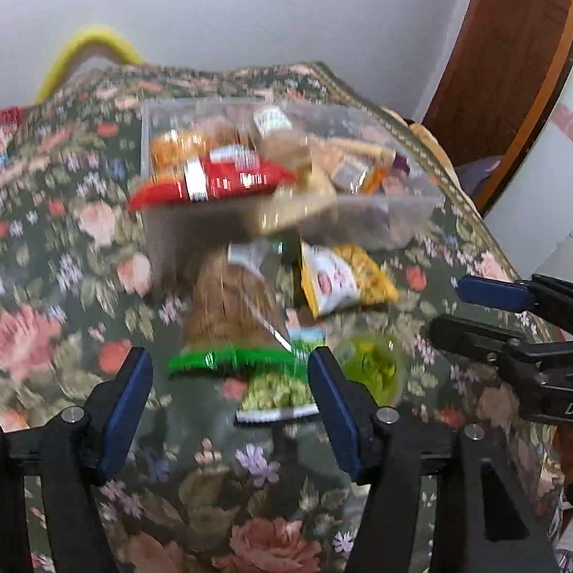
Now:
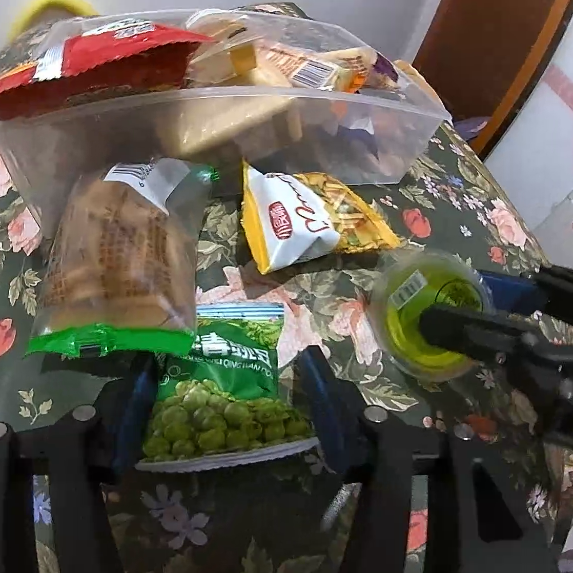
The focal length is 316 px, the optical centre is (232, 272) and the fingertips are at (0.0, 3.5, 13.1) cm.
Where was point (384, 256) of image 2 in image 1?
[388, 304]
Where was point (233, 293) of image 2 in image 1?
[293, 326]
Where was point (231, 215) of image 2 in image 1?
[289, 274]
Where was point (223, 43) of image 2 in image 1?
[293, 162]
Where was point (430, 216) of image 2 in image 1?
[427, 272]
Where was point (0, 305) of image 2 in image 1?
[118, 330]
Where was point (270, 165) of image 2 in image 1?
[316, 239]
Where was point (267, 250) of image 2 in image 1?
[317, 303]
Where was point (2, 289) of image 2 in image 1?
[118, 318]
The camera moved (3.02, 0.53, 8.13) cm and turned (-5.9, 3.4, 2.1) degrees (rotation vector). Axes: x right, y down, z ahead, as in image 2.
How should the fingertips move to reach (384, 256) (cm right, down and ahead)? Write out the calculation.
In image 1: (388, 304)
Lens distortion: too large to triangulate
Depth by eye ≈ 16.0 cm
Right of the camera ≈ 8.4 cm
Down from the camera ≈ -0.9 cm
Offset = (right, down, depth) - fingertips = (8.4, -0.9, 16.0) - (0.0, 3.5, 13.1) = (8.4, -4.4, 2.9) cm
Is that point where the fingertips would close? no
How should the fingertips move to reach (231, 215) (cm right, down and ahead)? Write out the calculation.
In image 1: (289, 274)
Lens distortion: small
Corrected for the turn = (289, 274) rotated by (5.9, -3.4, -2.1) degrees = (269, 240)
Disparity in x = 269 - 231 = 38 px
Pixels from centre = 269 - 232 = 37 px
Depth = (focal length · move right - pixels from centre · move ahead) / disparity = (316 · 3.02 - 37 · 8.13) / 38 = (954.32 - 300.81) / 38 = 653.51 / 38 = 17.2 cm
Right of the camera = (x - centre x) · depth / focal length = (231 - 232) · 17.2 / 316 = -0.1 cm
Down from the camera = (y - centre y) · depth / focal length = (215 - 272) · 17.2 / 316 = -3.1 cm
Offset = (right, down, depth) - fingertips = (-0.1, -3.1, 17.2) - (0.0, 3.5, 13.1) = (-0.1, -6.6, 4.1) cm
Is that point where the fingertips would close? no
